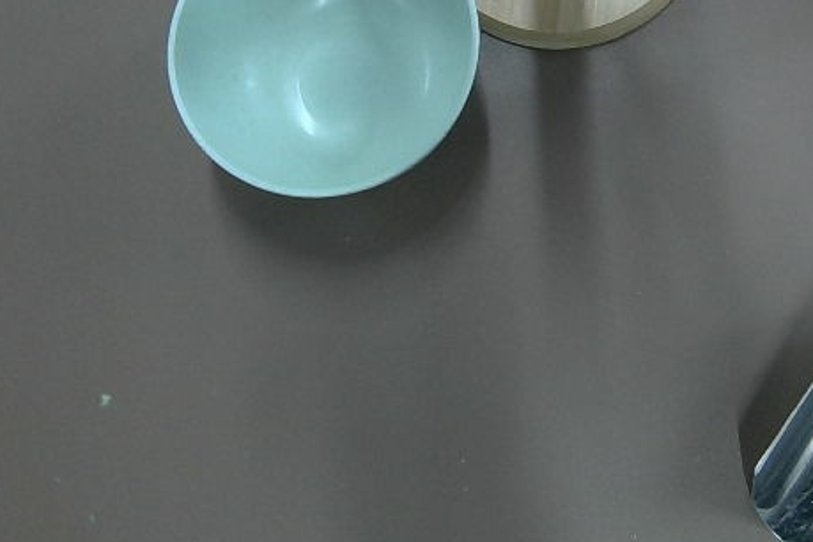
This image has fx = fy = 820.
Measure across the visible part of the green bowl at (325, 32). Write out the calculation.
True span ≈ 13.4 cm
Edge pixels: (169, 46), (477, 46)
Apparent span = 477 - 169 = 308 px
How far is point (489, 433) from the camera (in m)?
0.375
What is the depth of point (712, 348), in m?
0.379
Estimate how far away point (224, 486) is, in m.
0.375
